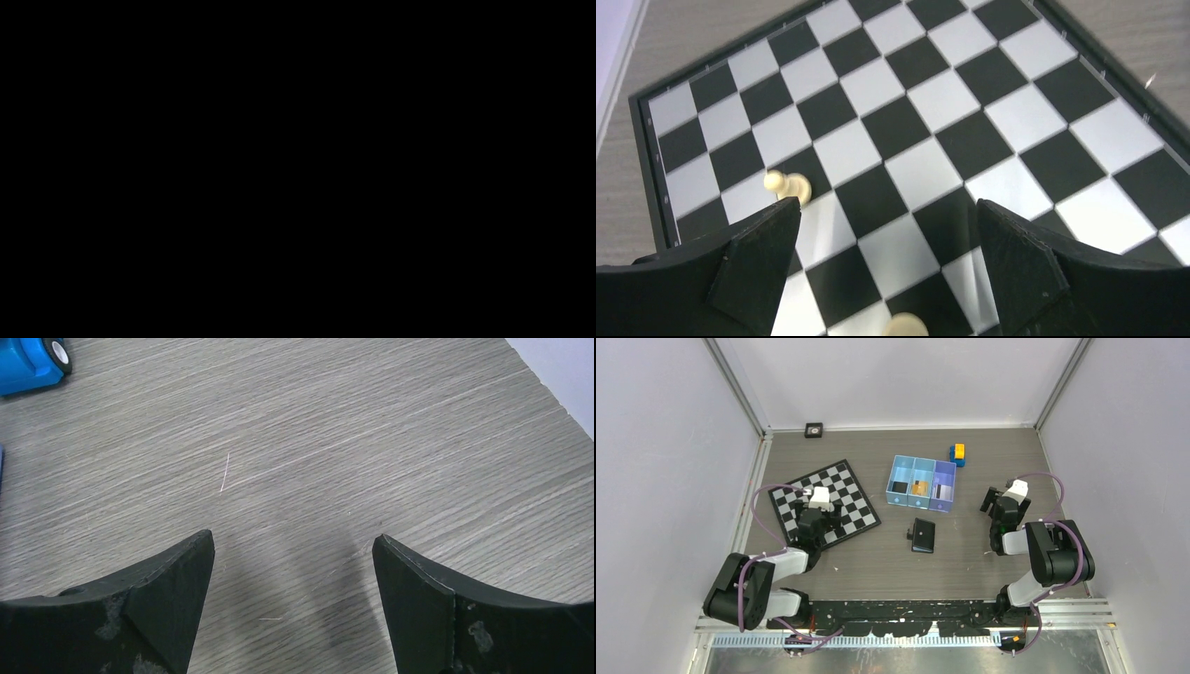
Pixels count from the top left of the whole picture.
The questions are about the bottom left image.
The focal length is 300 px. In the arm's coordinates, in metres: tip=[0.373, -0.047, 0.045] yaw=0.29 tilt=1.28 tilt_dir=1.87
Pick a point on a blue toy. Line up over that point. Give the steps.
Blue toy: pixel (28, 363)
Where the gripper would land: (295, 556)
Offset right in the image ≈ -0.176 m
Offset up in the image ≈ 0.121 m
Image right, in the arm's axes = (cos(yaw), sin(yaw)) = (cos(0.29), sin(0.29)) = (0.958, 0.286)
Image up, in the arm's axes = (-sin(yaw), cos(yaw)) = (-0.286, 0.958)
Move = offset right × image right + offset up × image up = -0.176 × (0.958, 0.286) + 0.121 × (-0.286, 0.958) = (-0.203, 0.066) m
Goal = tip + move = (0.373, -0.047) + (-0.203, 0.066) = (0.170, 0.019) m
Length of the move = √((-0.203)² + 0.066²) = 0.213 m
Lined up already (within 0.02 m)? 0.213 ≥ 0.02, so no
